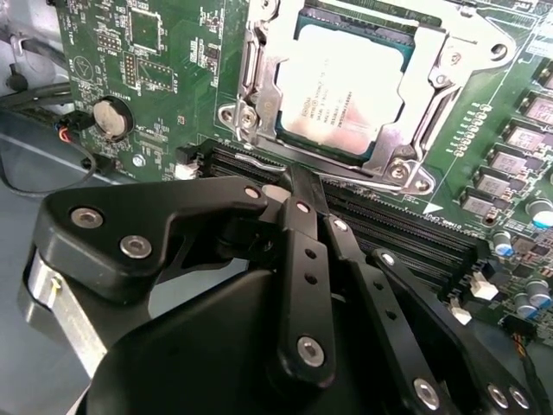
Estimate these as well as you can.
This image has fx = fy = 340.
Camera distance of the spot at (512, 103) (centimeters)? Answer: 12.1 cm
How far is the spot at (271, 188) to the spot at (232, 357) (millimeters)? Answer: 76 mm
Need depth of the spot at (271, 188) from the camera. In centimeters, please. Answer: 13.2 cm
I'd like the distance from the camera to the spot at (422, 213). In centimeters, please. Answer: 15.8 cm
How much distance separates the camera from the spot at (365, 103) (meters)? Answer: 0.132 m
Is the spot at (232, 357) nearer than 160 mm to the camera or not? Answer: yes
